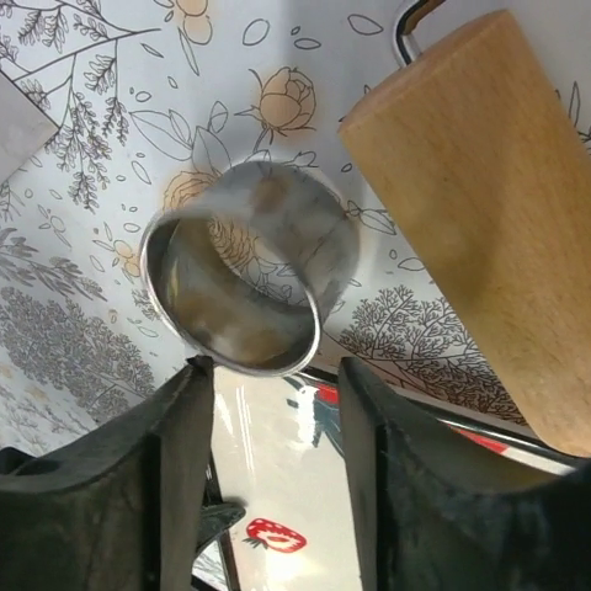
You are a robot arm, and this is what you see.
Looking down the gripper's axis, the fingertips are behind the printed strawberry at x=271, y=536 by 1.0 centimeters.
The lateral shift required before the jaws line up with the printed strawberry at x=271, y=536 is 0.3 centimeters to the left.
